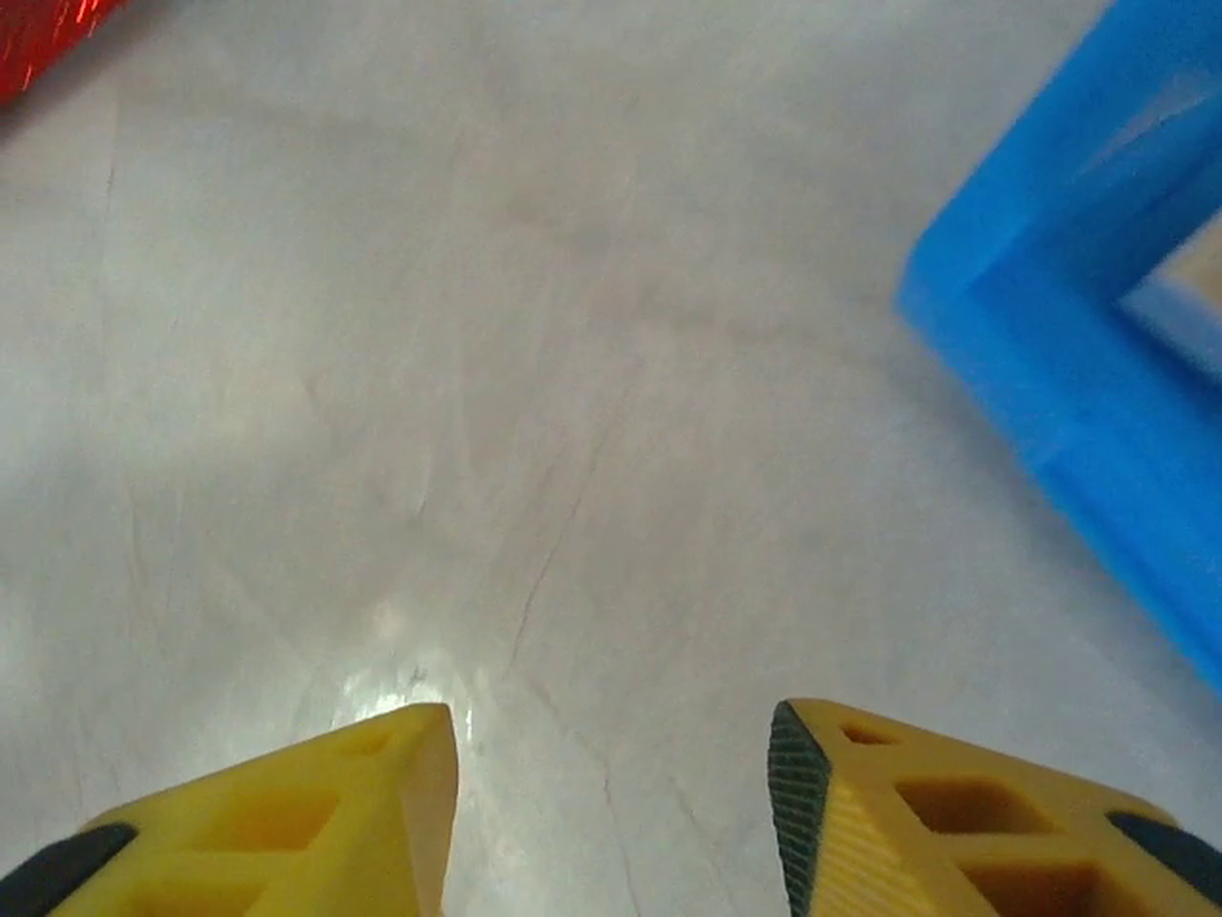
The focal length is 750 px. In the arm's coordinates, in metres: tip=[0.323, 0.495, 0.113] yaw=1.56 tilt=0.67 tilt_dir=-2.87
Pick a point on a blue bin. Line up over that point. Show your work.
Blue bin: at (1070, 365)
Where the gripper would land: (696, 673)
Gap right in the picture: about 0.068 m
Gap up in the picture: about 0.054 m
Picture right, in the arm's axes = (cos(yaw), sin(yaw)) = (cos(1.56), sin(1.56)) = (0.011, 1.000)
Picture up, in the arm's axes = (-sin(yaw), cos(yaw)) = (-1.000, 0.011)
Move = gap right * picture right + gap up * picture up = 0.068 * (0.011, 1.000) + 0.054 * (-1.000, 0.011) = (-0.053, 0.069) m
Target = tip + move = (0.323, 0.495) + (-0.053, 0.069) = (0.270, 0.564) m
Distance to move = sqrt((-0.053)^2 + 0.069^2) = 0.087 m
Already lined up (within 0.02 m)? 0.087 >= 0.02, so no
